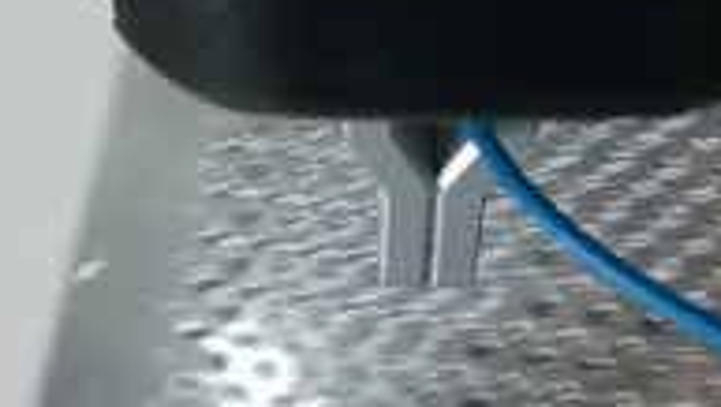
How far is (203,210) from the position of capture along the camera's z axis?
0.459m

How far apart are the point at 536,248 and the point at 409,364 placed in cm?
6.4

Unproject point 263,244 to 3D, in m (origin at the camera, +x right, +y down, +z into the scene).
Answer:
(-0.039, 0.016, 0.449)

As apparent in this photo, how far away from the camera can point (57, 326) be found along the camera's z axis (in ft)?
1.498

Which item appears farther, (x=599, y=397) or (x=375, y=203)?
(x=375, y=203)

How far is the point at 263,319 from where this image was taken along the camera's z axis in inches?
17.30

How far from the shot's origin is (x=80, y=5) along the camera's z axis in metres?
0.518

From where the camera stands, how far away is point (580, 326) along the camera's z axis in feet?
1.358

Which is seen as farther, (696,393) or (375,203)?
(375,203)

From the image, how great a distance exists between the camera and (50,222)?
47.6 cm

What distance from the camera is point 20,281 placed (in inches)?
18.49

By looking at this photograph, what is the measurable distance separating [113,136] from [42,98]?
0.046 m

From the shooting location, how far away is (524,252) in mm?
426

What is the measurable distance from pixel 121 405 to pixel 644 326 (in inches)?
7.89

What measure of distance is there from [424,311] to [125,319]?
12.0cm

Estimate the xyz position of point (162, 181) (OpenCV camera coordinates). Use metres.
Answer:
(-0.082, -0.009, 0.466)

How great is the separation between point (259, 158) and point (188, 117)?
0.125ft

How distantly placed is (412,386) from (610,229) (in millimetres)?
94

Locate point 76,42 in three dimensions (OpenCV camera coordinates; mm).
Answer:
(-128, -72, 509)

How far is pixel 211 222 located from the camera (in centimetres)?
45.6
